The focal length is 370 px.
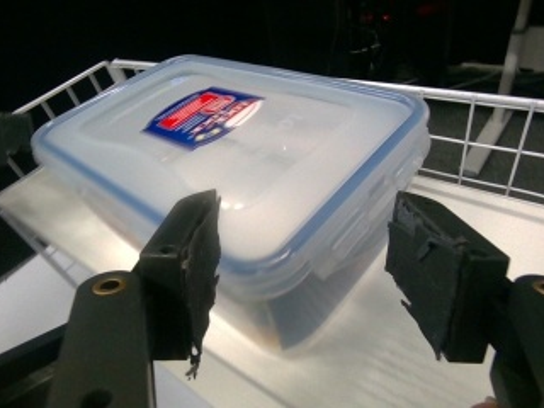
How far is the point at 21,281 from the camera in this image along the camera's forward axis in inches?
20.28

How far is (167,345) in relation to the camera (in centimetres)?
7.6

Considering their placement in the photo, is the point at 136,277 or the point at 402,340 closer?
the point at 136,277

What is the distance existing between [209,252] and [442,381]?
300 mm

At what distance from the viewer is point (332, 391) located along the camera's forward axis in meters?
0.32

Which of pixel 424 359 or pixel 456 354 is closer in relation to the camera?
pixel 456 354

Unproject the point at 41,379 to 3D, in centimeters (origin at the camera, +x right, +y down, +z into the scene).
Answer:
(-3.9, 3.0, 6.2)

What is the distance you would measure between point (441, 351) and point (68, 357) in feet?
0.24

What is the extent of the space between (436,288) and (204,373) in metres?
0.32

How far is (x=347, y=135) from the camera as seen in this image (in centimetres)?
20.8

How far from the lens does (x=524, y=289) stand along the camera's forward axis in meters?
0.06

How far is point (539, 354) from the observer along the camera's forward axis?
0.181 ft

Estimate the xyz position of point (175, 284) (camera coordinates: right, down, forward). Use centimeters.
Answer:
(-1.9, 1.6, 7.1)

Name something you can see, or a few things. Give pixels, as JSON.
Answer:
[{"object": "box", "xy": [249, 162]}]

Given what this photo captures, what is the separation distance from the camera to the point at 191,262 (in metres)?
0.07

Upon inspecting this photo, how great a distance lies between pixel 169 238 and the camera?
0.245 feet

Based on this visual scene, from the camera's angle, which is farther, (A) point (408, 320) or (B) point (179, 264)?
(A) point (408, 320)
